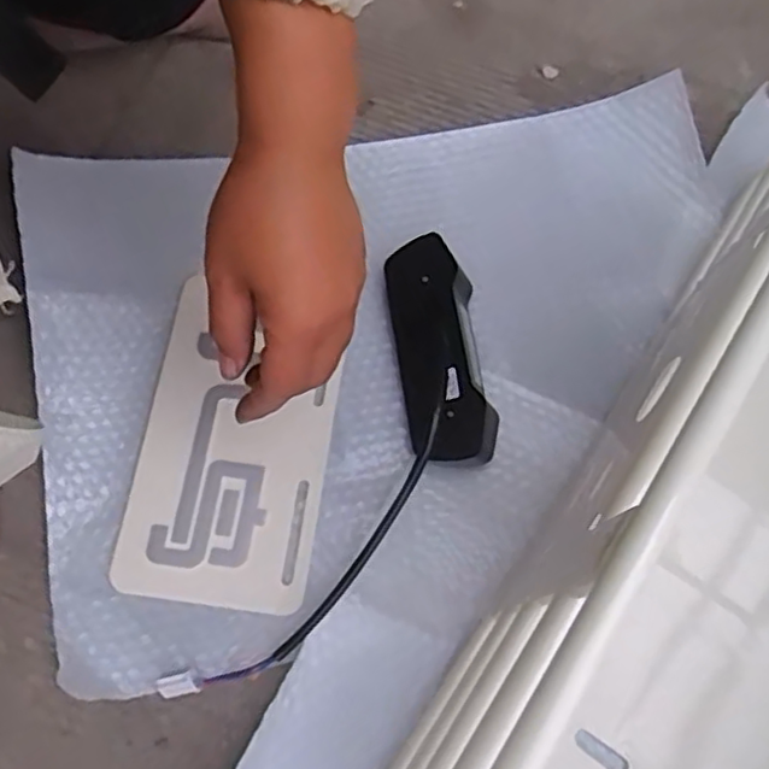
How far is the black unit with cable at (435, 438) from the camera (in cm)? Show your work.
Endpoints: (433, 233), (184, 695)
Physical span: about 32.1 cm
Apparent span = sqrt((433 - 184)^2 + (695 - 233)^2) = 525 px
Focal length: about 780 px
Depth = focal length * physical span / apparent span = 780 * 32.1 / 525 = 47.7 cm
